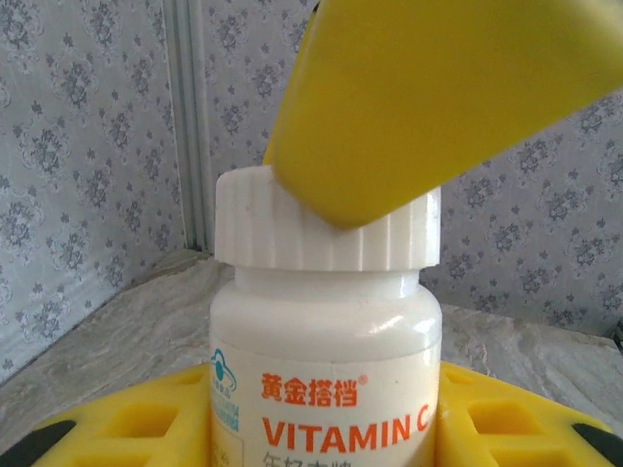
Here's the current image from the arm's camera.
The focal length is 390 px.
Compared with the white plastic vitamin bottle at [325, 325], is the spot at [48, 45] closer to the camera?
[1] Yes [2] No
2
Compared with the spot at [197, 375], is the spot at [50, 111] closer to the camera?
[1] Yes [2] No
2
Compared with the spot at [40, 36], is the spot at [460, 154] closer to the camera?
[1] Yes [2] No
1
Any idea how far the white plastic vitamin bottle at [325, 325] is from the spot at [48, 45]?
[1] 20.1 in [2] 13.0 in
1
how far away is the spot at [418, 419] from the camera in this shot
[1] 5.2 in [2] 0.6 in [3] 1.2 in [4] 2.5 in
4
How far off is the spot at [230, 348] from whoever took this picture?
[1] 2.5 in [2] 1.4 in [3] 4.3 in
1
